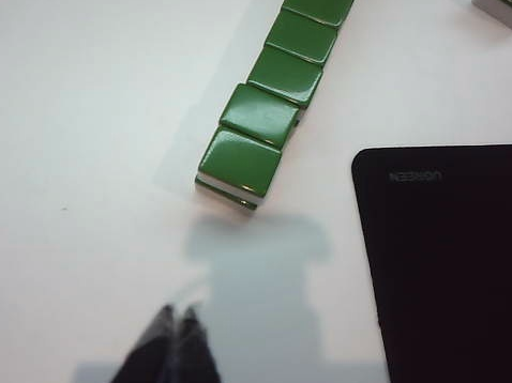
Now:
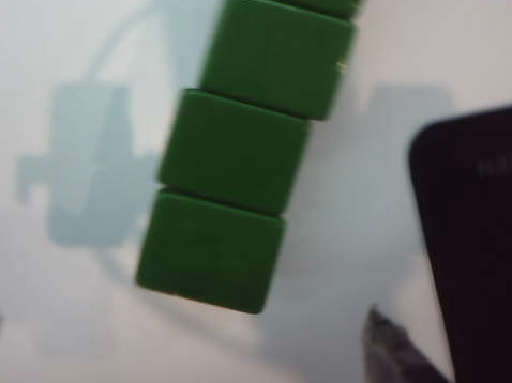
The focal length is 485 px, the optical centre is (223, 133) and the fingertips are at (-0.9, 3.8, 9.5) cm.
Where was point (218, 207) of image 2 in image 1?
[248, 140]
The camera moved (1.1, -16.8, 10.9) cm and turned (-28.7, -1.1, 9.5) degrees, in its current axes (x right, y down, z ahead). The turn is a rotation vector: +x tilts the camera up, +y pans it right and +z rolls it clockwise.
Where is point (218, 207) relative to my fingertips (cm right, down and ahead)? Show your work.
Match in image 1: (248, 140)
Lens distortion: small
Corrected for the turn = (248, 140) rotated by (28.7, 1.1, -9.5) degrees = (240, -128)
Disparity in y = -128 - 207 = -335 px
Pixels from centre = -128 - 133 = -261 px
Depth = (focal length * move down - pixels from centre * move ahead) / disparity = (485 * (-16.8) - (-261) * 10.9) / (-335) = (-8148 - (-2844.9)) / (-335) = -5303.1 / (-335) = 15.8 cm
Right of the camera = (x - centre x) * depth / focal length = (218 - 223) * 15.8 / 485 = -0.2 cm
Down from the camera = (y - centre y) * depth / focal length = (207 - 133) * 15.8 / 485 = 2.4 cm
Offset = (right, down, depth) - fingertips = (-0.2, 2.4, 15.8) - (-0.9, 3.8, 9.5) = (0.7, -1.4, 6.3) cm
Is that point where the fingertips would close? no
